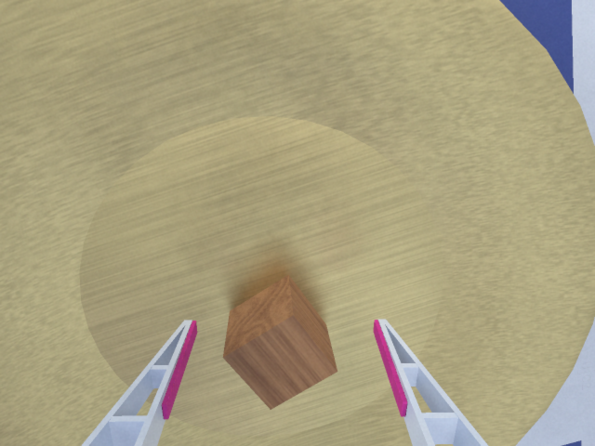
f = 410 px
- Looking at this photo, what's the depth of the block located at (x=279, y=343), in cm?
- Around 14.3 centimeters.
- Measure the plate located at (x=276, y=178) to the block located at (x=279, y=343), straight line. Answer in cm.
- Around 6.0 centimeters.
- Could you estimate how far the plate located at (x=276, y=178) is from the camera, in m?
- Around 0.153 meters.
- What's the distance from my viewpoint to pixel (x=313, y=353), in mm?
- Around 146 millimeters.
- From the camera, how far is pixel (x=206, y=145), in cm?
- Around 14.7 centimeters.
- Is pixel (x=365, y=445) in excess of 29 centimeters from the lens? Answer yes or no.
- No.
